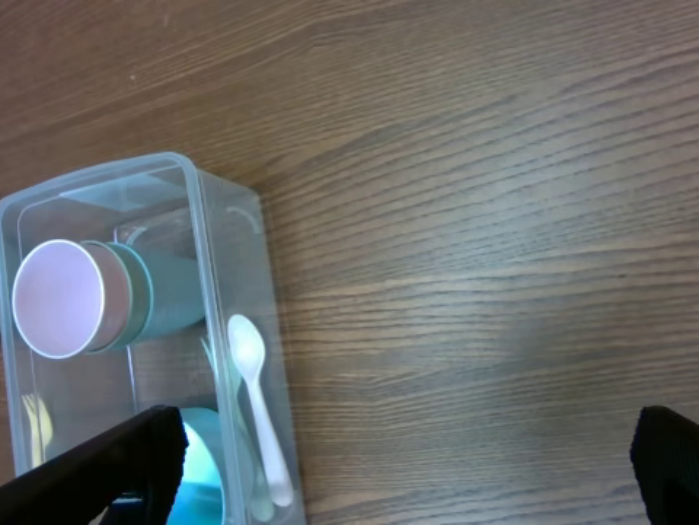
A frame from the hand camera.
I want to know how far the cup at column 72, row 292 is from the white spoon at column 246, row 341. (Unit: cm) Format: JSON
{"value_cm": 13.0}
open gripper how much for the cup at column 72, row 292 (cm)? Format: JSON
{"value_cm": 7.8}
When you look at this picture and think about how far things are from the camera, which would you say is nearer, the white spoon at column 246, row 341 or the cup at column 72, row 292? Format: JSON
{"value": "cup"}
